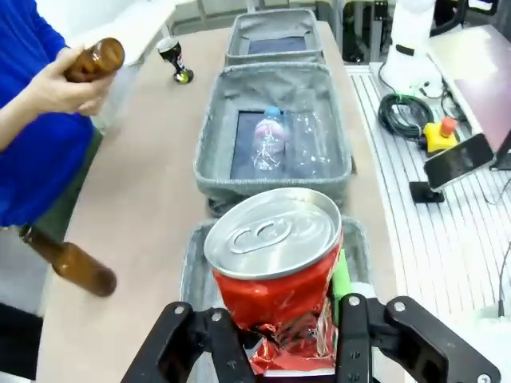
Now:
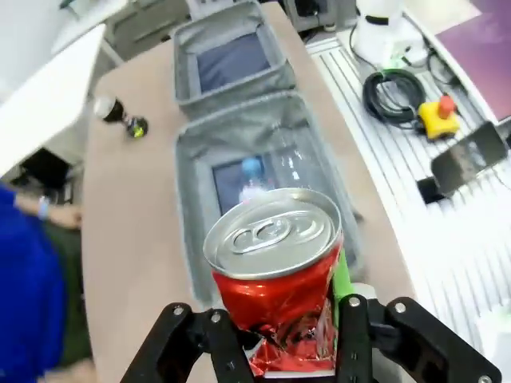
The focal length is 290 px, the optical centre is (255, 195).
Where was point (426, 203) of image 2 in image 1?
[416, 201]
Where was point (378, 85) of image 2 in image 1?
[394, 106]
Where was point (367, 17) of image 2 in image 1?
[397, 46]
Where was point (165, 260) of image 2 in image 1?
[172, 171]
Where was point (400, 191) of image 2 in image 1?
[394, 187]
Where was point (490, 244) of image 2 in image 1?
[471, 252]
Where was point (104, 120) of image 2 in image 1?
[161, 55]
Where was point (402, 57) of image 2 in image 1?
[420, 87]
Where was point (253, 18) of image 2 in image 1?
[304, 26]
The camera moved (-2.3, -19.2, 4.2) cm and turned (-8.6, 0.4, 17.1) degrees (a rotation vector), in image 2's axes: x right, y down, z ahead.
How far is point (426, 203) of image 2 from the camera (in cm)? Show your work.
In image 1: (416, 201)
Lens distortion: too large to triangulate
Depth ≈ 52.8 cm
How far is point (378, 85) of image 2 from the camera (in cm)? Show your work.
In image 1: (394, 106)
Lens distortion: too large to triangulate
Depth ≈ 63.5 cm
